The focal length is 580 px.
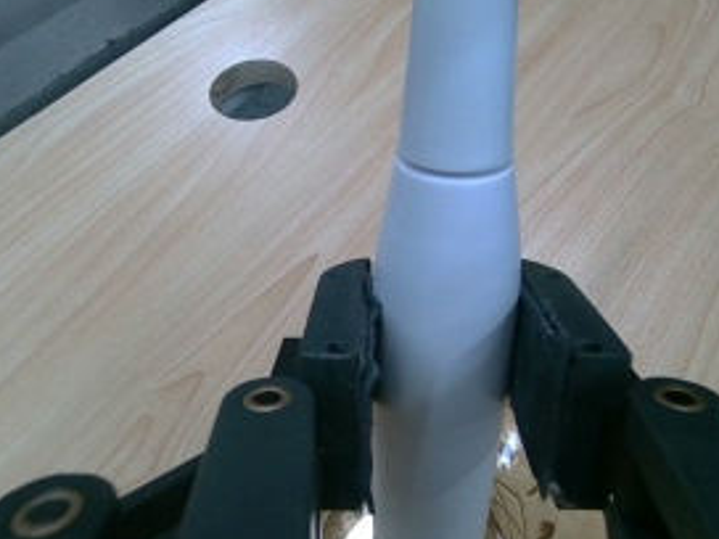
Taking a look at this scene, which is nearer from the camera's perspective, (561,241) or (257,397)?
(257,397)

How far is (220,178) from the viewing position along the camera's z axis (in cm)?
29.2

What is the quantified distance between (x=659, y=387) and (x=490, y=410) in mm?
33

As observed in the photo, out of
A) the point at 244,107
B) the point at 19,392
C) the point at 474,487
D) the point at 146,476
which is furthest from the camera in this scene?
the point at 244,107

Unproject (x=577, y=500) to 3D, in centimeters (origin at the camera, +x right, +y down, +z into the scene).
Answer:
(3.1, 3.2, 7.9)

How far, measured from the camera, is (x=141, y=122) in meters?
0.32

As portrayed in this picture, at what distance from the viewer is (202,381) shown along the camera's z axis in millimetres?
235

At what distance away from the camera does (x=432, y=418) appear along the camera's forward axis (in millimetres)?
96

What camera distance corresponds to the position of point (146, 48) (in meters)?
0.35

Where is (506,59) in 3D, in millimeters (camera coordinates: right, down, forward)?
(20, -29, 78)

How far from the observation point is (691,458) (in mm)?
59

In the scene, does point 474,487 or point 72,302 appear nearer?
point 474,487

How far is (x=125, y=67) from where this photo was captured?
341 millimetres

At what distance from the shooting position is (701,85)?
0.31 m

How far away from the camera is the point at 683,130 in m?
0.29

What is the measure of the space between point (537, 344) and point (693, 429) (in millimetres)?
26

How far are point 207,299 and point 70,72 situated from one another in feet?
4.08

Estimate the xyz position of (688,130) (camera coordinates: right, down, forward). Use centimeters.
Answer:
(17.1, -7.2, 29.1)

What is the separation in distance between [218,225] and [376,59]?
139mm

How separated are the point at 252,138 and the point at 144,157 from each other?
0.06 m

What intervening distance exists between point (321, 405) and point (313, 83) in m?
0.28

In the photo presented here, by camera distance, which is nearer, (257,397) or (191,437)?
(257,397)

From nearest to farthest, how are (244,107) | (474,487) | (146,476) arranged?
(474,487) → (146,476) → (244,107)
